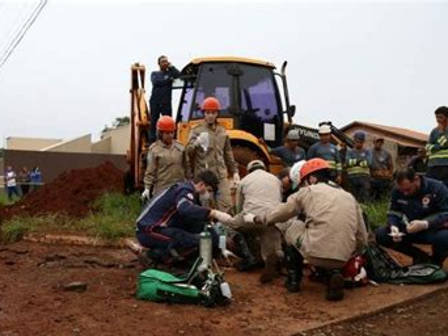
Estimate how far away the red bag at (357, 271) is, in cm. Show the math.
Opposite edges: (356, 254), (356, 285)
True size ≈ 29.2 cm
Apparent size = 285 − 254 = 31 px
Focal length ≈ 550 px
Distance from the camera = focal length × true size ÷ apparent size = 550 × 29.2 ÷ 31 = 518.1 cm
